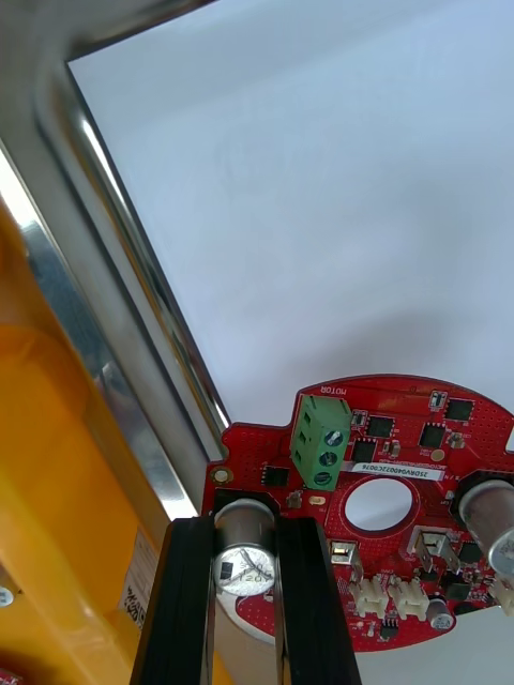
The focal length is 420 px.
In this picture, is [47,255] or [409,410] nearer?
[409,410]

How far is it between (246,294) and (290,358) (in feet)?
0.098

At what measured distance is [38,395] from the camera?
137 millimetres

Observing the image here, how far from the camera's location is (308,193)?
0.463 feet

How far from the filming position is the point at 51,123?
4.96 inches

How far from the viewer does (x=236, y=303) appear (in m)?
0.153

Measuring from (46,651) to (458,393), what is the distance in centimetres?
24.2

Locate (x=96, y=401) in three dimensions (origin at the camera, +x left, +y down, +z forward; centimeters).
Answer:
(5.7, 2.7, 16.0)

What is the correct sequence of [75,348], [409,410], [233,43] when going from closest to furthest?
[409,410]
[233,43]
[75,348]

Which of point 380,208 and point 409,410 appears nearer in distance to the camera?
point 409,410

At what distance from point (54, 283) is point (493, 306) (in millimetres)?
155

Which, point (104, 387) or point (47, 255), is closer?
point (47, 255)

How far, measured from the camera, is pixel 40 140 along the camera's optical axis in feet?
0.404

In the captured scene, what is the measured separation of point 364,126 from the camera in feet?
0.442

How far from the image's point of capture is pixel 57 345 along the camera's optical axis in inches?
6.07

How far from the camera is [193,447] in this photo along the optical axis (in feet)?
0.557

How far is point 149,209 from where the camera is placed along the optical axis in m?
0.142

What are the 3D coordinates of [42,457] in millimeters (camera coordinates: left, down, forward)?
(61, 37, 124)

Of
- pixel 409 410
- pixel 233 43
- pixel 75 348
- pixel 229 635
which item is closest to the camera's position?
pixel 409 410

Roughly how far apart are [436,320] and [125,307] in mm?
113

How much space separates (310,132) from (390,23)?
0.038 metres

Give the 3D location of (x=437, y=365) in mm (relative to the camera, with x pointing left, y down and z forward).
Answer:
(-74, 13, 163)

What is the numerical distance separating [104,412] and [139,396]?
1.6 centimetres
